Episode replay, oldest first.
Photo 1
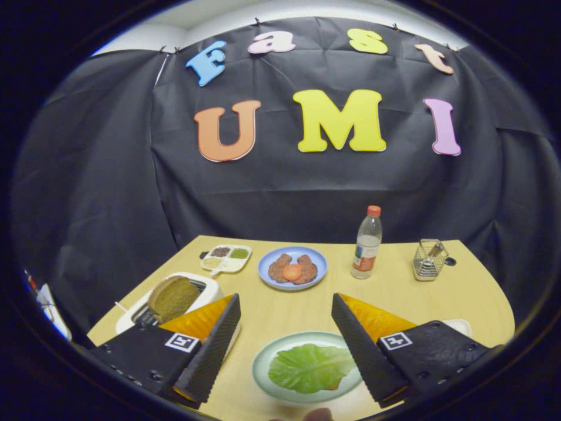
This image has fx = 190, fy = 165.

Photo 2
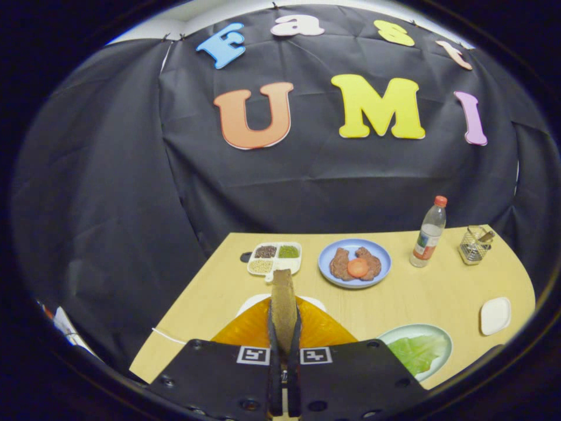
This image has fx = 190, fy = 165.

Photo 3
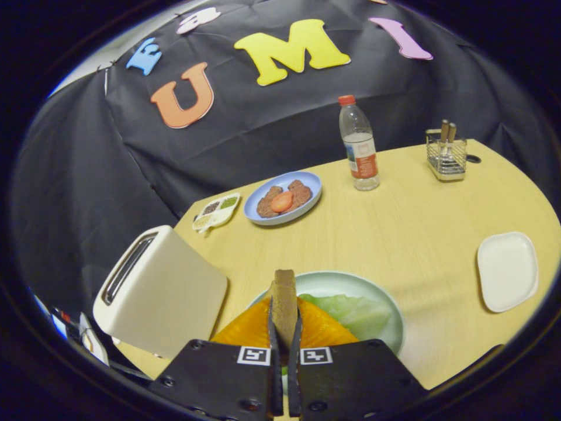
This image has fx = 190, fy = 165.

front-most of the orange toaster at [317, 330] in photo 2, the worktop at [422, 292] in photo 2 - The orange toaster
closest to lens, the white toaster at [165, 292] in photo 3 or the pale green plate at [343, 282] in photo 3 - The white toaster
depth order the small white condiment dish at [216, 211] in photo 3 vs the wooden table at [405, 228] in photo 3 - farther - The small white condiment dish
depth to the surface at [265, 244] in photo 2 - 62.8 centimeters
